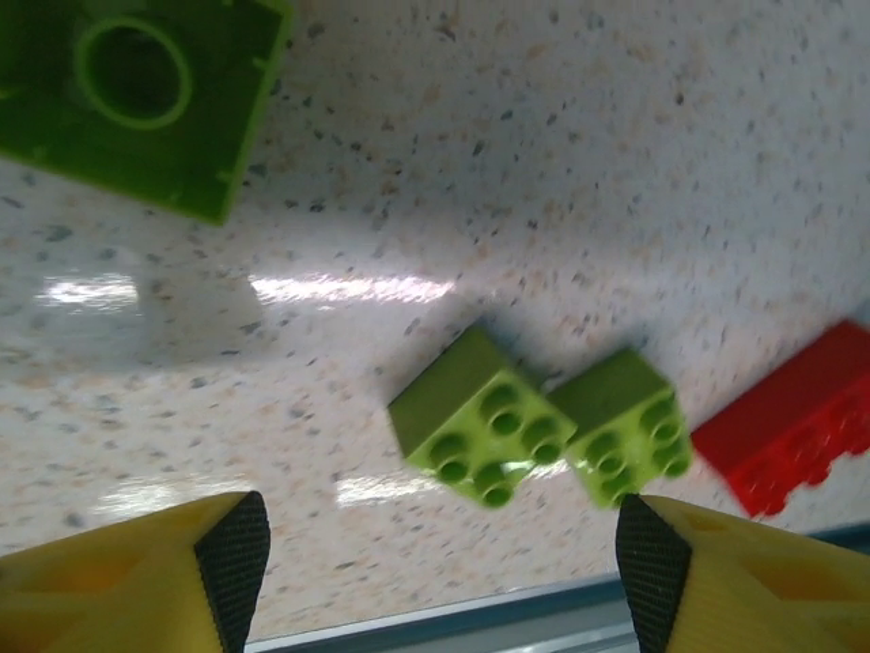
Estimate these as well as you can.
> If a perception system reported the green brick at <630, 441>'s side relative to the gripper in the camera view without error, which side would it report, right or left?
Right.
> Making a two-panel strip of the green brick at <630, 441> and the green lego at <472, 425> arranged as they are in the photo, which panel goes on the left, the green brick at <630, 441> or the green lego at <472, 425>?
The green lego.
